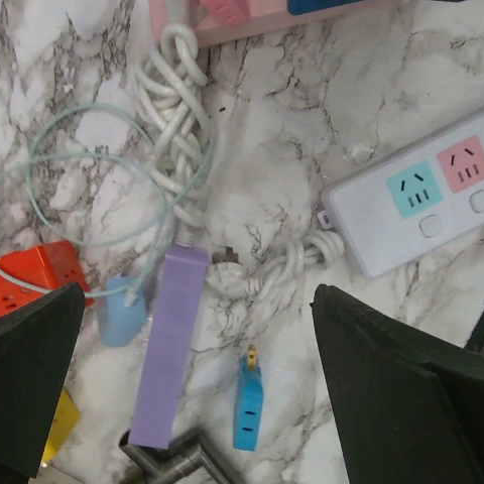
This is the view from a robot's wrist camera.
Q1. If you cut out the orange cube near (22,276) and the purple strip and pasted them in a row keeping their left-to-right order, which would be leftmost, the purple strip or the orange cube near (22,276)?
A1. The orange cube.

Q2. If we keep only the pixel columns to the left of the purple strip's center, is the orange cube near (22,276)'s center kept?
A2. Yes.

